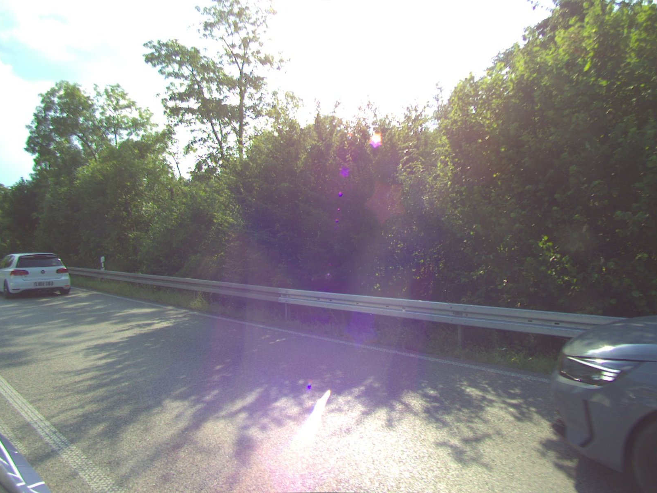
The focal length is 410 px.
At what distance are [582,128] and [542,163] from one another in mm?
668

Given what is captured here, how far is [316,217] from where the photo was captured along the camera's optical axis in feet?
33.4

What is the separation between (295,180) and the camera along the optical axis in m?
10.3

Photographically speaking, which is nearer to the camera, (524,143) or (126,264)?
(524,143)

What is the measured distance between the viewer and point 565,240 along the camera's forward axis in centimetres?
658

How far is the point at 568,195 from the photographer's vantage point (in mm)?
5813

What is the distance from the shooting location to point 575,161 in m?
5.62

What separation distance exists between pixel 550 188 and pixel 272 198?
6823mm

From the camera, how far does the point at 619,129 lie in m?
5.11

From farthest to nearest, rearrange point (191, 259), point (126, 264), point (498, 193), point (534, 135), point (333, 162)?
1. point (126, 264)
2. point (191, 259)
3. point (333, 162)
4. point (498, 193)
5. point (534, 135)

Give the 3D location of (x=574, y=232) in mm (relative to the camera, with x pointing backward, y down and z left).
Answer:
(-6211, -200, -3719)

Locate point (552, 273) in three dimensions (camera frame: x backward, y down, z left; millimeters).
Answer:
(-5979, 379, -3264)

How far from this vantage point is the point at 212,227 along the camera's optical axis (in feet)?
49.3

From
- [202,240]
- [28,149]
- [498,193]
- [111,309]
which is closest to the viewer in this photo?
[498,193]

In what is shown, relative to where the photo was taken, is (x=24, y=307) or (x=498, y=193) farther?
(x=24, y=307)

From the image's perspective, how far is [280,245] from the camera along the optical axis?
10.3m

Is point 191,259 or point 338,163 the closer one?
point 338,163

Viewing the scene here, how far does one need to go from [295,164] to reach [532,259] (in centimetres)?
582

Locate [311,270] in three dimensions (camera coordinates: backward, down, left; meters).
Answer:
(-11.01, 0.64, 0.45)

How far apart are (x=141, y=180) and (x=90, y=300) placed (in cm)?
832

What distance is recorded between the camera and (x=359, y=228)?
35.8 feet

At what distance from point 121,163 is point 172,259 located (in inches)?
282

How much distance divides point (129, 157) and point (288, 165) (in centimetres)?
1266
